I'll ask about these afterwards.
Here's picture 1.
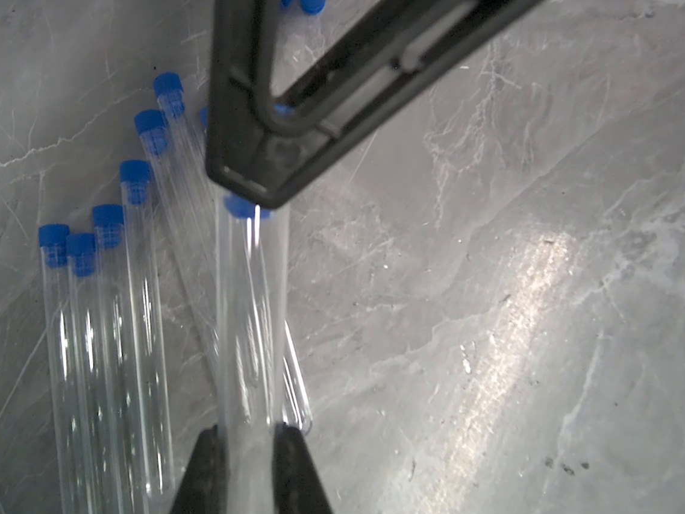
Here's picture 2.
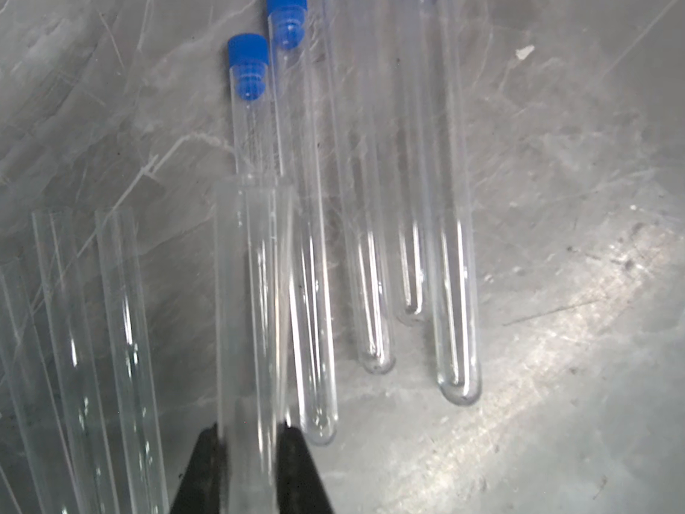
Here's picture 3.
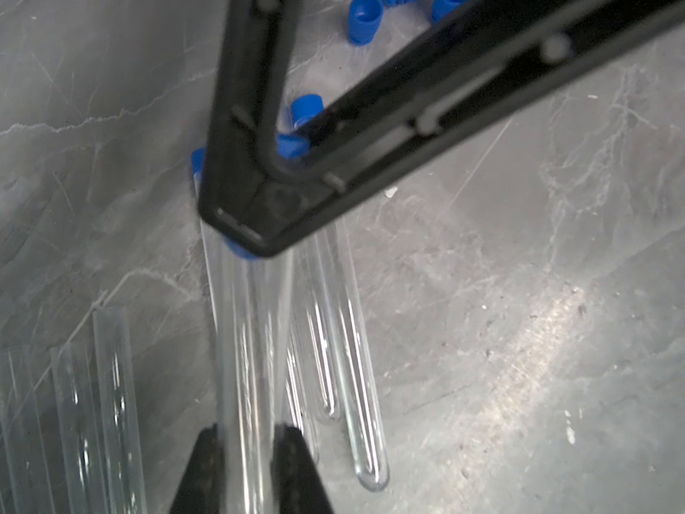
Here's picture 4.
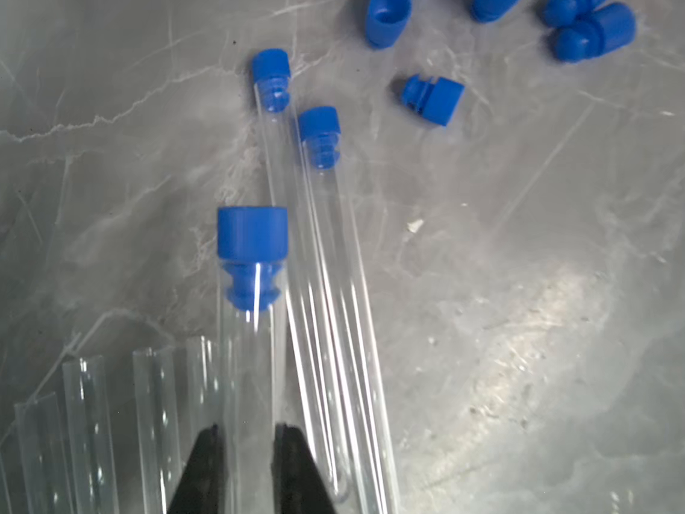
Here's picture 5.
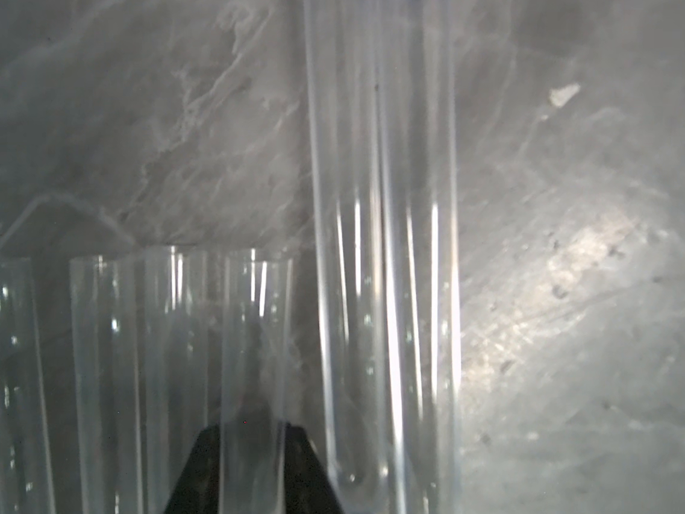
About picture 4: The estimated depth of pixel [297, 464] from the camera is 8.3 cm.
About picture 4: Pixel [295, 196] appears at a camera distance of 16.3 cm.
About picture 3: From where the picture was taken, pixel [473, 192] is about 19.7 cm away.
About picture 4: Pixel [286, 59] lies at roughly 15.3 cm from the camera.
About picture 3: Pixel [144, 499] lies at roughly 17.3 cm from the camera.
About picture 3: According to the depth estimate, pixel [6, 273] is 17.6 cm from the camera.
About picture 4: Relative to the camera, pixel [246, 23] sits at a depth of 16.3 cm.
